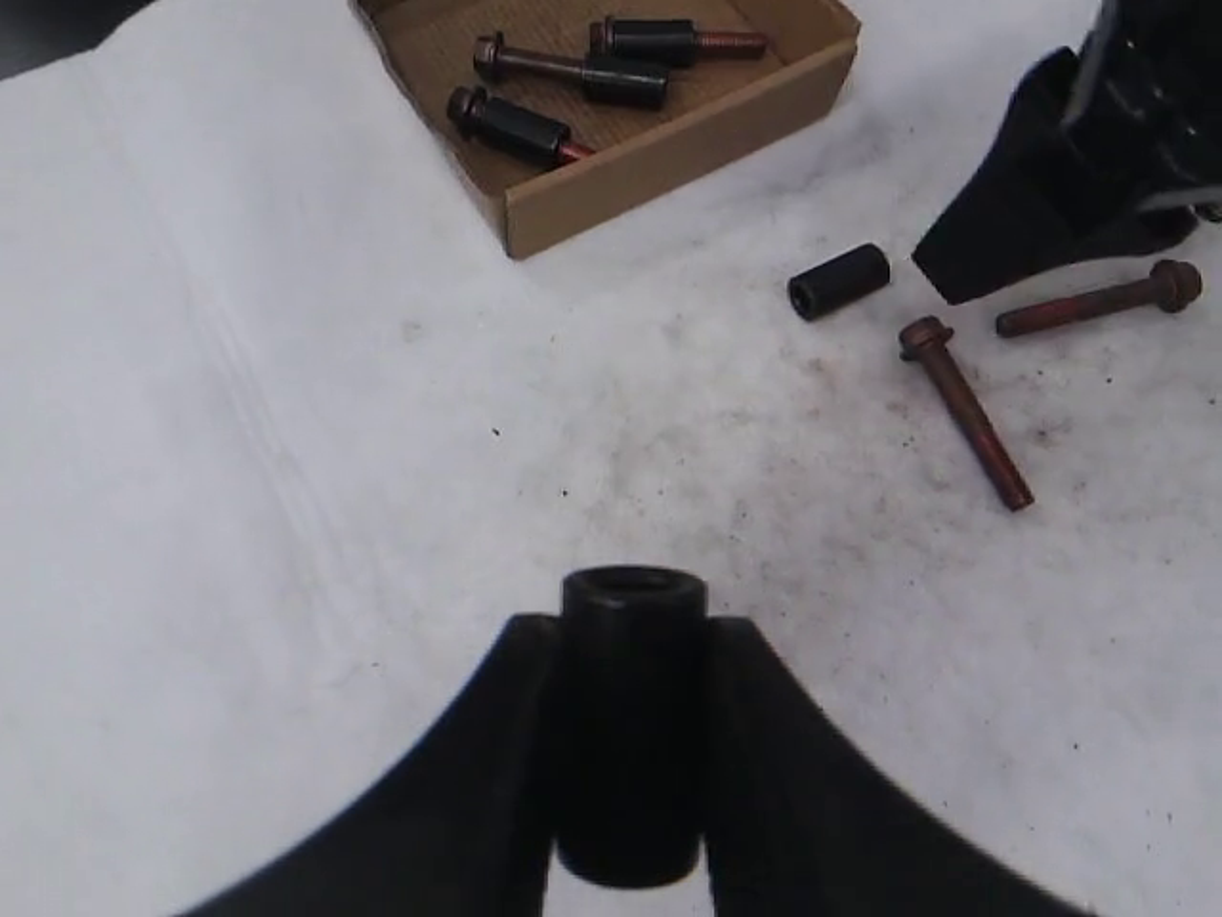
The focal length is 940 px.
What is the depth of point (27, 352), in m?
0.342
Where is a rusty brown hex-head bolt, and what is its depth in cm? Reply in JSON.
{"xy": [963, 409], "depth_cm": 32.9}
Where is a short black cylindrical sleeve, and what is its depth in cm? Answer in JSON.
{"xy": [634, 763], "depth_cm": 10.4}
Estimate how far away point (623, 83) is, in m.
0.380
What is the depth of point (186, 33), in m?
0.405
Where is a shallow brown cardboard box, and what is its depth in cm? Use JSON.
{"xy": [650, 169], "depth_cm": 35.4}
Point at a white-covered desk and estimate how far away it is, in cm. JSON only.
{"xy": [289, 499], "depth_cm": 32.1}
